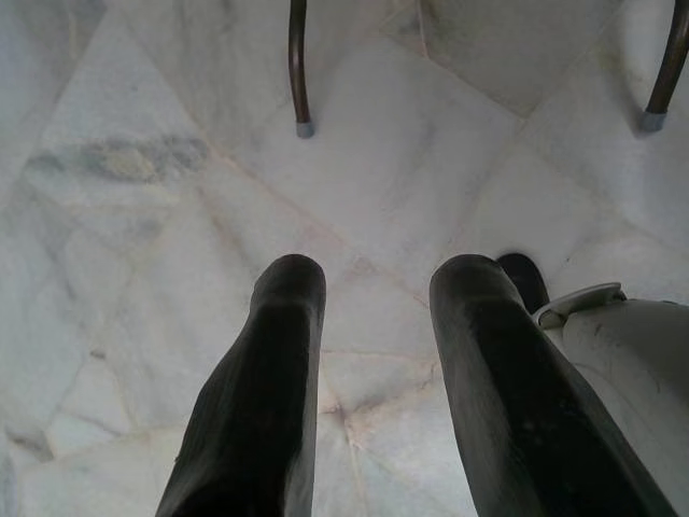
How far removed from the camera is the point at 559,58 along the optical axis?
1.820 feet

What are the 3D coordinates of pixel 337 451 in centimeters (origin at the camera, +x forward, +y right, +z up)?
(64.5, -1.5, -28.5)

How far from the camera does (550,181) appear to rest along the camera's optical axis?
561mm

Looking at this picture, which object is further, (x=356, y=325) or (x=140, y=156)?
(x=140, y=156)

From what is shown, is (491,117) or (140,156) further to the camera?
(140,156)

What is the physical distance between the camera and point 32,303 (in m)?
0.780

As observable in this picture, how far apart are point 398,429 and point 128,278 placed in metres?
0.489

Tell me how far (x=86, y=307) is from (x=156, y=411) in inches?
8.46

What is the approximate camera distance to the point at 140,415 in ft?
2.395

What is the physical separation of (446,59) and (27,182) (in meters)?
0.730

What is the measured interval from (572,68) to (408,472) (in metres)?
0.578

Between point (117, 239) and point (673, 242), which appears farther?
point (117, 239)

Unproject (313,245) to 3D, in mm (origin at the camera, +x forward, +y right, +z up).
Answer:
(639, -49, 17)

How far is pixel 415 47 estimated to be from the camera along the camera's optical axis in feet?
1.957

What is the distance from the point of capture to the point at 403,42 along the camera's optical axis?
1.969 feet

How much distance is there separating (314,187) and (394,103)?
0.524 feet

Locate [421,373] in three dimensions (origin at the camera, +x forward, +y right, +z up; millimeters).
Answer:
(610, 101, -161)

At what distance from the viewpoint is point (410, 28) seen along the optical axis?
23.52 inches

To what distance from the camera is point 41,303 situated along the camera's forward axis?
2.545ft

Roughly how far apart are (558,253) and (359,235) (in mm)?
261

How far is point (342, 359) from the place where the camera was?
2.090 ft
